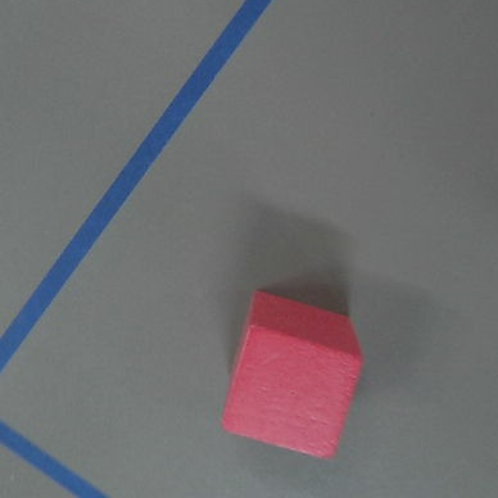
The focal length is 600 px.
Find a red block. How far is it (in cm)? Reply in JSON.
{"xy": [297, 370], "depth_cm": 25.2}
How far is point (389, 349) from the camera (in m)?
0.31
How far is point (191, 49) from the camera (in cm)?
28.9
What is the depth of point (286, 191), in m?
0.30
